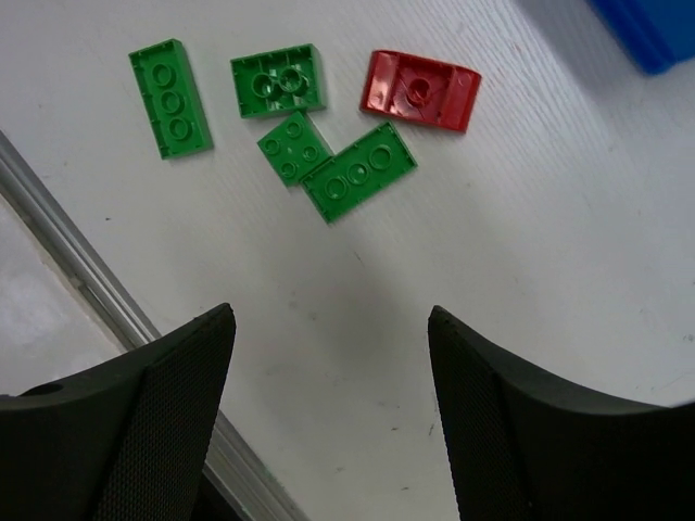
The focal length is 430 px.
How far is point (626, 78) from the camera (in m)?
0.23
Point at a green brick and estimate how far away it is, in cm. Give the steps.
Pixel: (160, 65)
Endpoints: (154, 46), (188, 153)
Span in the image = sqrt((188 - 154)^2 + (153 - 46)^2) = 112 px
Real span ≈ 6.4 cm
Distance = focal length * real span / span in the image = 430 * 6.4 / 112 = 24.6 cm
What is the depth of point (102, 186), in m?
0.29
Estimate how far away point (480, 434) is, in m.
0.09
